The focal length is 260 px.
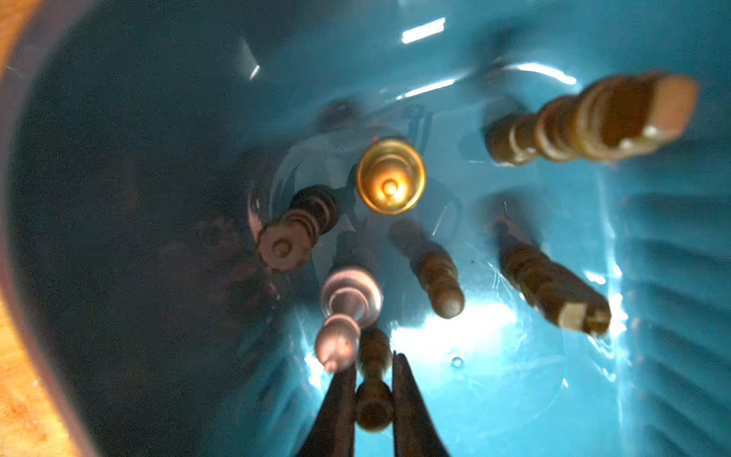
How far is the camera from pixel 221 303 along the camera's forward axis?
8.2 cm

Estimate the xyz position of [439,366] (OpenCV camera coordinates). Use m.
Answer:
(0.031, 0.060, 0.112)

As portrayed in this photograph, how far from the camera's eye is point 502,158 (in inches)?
3.54

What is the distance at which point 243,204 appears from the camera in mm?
95

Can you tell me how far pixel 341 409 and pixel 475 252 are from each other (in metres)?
0.069

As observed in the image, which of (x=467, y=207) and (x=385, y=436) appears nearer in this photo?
(x=467, y=207)

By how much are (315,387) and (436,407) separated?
2.19 inches

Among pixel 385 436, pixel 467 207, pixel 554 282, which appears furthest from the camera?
pixel 385 436

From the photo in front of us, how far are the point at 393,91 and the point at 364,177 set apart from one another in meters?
0.031

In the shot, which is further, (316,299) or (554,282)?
(316,299)

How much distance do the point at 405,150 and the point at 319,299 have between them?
0.221ft

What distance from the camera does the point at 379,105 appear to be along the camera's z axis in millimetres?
93

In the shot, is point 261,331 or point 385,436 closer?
point 261,331

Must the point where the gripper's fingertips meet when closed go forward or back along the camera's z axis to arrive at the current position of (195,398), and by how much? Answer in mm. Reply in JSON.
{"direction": "back", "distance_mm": 26}

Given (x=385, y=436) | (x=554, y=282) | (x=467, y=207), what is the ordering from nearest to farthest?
(x=554, y=282) < (x=467, y=207) < (x=385, y=436)

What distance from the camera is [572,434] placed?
0.376ft

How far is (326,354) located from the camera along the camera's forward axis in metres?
0.071

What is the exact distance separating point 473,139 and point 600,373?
0.107m

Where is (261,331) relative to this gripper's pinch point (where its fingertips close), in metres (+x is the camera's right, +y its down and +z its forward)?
(-0.041, -0.011, 0.002)

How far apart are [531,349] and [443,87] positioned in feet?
0.344

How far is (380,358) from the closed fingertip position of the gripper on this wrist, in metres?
0.004

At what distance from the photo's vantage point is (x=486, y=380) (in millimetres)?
112

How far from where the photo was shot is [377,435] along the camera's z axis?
0.120 metres

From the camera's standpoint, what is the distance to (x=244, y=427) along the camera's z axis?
0.271 ft

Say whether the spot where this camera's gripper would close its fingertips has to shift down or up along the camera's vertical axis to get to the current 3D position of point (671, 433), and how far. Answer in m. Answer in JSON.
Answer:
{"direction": "down", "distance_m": 0.028}

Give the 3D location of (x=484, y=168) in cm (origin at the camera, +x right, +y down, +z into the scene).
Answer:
(4.2, -1.8, 9.5)

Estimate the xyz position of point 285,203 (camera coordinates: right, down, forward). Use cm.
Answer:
(-3.4, -0.7, 10.3)
